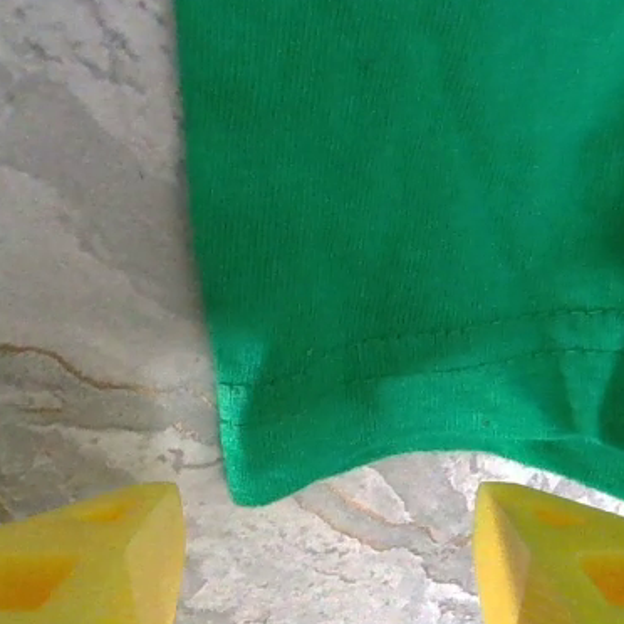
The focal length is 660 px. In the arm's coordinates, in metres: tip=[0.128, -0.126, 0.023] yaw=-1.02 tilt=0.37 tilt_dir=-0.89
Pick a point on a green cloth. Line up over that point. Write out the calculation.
Green cloth: at (517, 114)
Where the gripper would land: (304, 473)
Error right in the picture ≈ 0.032 m
Error up in the picture ≈ 0.053 m
Picture right, in the arm's axes = (cos(yaw), sin(yaw)) = (cos(-1.02), sin(-1.02)) = (0.523, -0.852)
Picture up, in the arm's axes = (-sin(yaw), cos(yaw)) = (0.852, 0.523)
Move = error right * picture right + error up * picture up = 0.032 * (0.523, -0.852) + 0.053 * (0.852, 0.523) = (0.062, 0.000) m
New position = tip + move = (0.128, -0.126) + (0.062, 0.000) = (0.190, -0.126) m
Distance to move = sqrt(0.062^2 + 0.000^2) = 0.062 m
Lined up before the move (within 0.02 m)? 0.062 >= 0.02, so no
